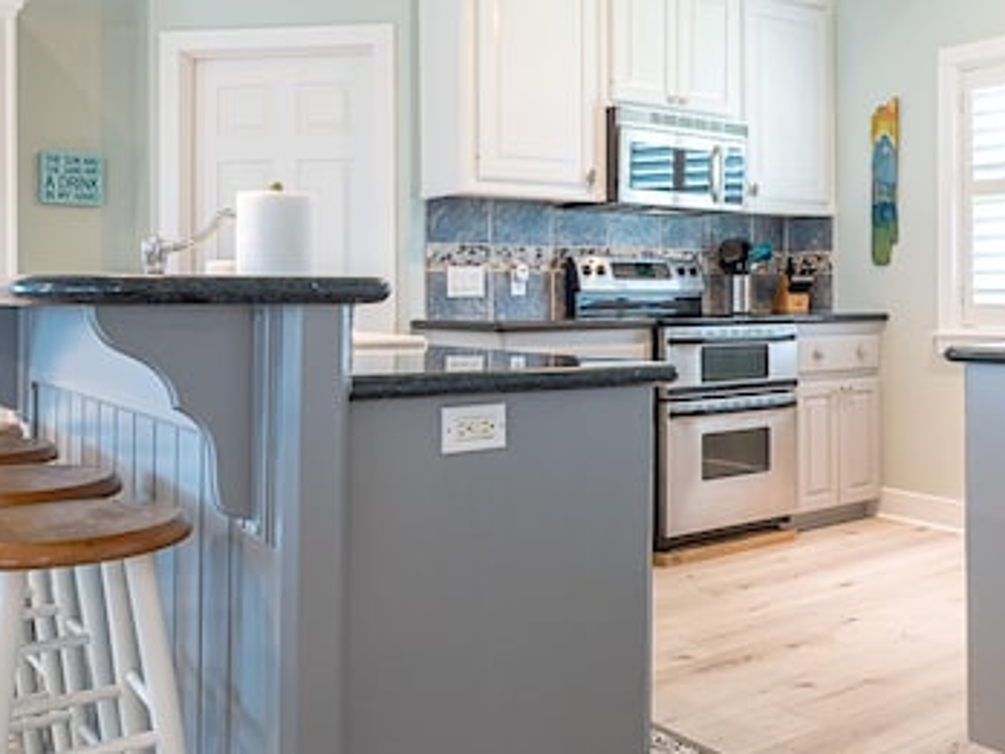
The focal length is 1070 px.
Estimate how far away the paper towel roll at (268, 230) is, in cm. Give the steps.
Opposite edges: (272, 185), (272, 275)
Real size ~ 17.1 cm
Apparent size = 275 - 185 = 90 px
Depth = focal length * real size / apparent size = 1070 * 17.1 / 90 = 203.3 cm
